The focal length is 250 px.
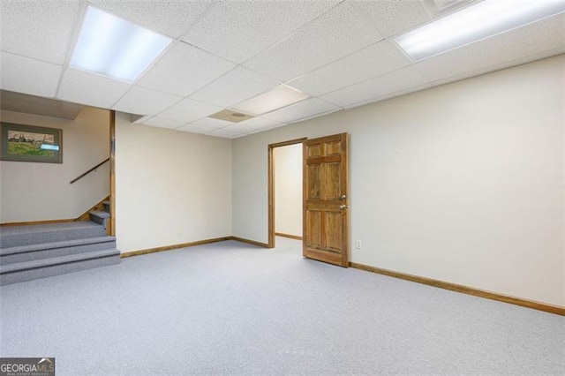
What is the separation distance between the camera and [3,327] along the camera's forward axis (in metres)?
2.18

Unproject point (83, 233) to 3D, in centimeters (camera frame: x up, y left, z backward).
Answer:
(-75, 330, -423)

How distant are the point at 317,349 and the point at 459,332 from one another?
1.24 meters

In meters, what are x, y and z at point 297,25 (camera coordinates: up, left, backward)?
(1.23, -0.11, -1.93)

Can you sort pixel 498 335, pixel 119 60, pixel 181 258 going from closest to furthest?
pixel 498 335, pixel 119 60, pixel 181 258

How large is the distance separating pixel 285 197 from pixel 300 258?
96.5 inches

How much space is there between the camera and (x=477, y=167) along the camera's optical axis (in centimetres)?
284

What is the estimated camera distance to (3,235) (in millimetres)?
3570

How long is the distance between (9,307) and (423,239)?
4592mm

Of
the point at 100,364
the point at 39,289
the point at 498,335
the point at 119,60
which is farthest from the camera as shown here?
the point at 39,289

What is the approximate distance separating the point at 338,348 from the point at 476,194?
227cm

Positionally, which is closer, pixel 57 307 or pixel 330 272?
pixel 57 307

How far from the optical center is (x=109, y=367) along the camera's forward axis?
1.70 meters

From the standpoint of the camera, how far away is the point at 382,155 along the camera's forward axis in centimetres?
362

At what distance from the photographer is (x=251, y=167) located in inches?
223

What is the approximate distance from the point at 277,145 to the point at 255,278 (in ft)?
8.83

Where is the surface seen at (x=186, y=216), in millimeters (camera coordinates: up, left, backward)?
(-606, 2023, -5387)

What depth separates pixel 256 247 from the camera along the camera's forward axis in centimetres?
530

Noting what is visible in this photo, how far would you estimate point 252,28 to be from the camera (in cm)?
196

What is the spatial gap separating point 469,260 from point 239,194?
443 centimetres

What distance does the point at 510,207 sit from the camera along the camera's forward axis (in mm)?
2646

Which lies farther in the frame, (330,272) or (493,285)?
(330,272)

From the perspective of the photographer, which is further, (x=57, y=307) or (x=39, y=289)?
(x=39, y=289)
